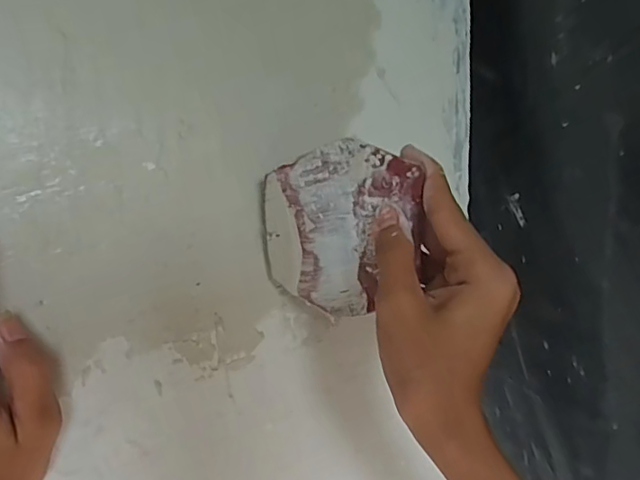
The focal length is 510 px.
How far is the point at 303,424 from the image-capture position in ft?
1.139

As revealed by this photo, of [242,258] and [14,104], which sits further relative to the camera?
[242,258]

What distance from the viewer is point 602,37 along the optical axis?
32.0 centimetres

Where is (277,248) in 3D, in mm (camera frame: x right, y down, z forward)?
(-26, 6, 314)

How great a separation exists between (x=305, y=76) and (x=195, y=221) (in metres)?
0.113

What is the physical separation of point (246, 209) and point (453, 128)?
0.172 metres

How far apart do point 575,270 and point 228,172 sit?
257 mm

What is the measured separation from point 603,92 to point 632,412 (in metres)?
0.221

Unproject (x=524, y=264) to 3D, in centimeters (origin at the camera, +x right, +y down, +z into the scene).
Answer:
(16.8, 2.2, 41.9)

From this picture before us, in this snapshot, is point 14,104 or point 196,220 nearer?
point 14,104

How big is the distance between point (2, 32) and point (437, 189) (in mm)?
223

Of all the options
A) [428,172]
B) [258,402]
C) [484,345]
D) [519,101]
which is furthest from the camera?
[519,101]

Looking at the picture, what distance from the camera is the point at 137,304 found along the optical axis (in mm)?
292

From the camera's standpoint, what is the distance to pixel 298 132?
32.6 centimetres

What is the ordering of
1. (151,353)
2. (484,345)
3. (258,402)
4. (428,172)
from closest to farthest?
1. (484,345)
2. (428,172)
3. (151,353)
4. (258,402)

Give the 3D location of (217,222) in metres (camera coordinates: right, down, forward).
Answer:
(-0.062, -0.009, 0.309)

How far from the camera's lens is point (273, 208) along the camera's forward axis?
30.9cm

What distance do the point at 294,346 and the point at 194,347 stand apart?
6.8cm

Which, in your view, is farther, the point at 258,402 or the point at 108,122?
the point at 258,402

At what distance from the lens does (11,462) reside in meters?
0.230

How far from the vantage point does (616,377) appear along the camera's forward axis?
0.359m

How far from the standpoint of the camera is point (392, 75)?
1.172ft

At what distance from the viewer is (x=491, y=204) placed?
438 mm
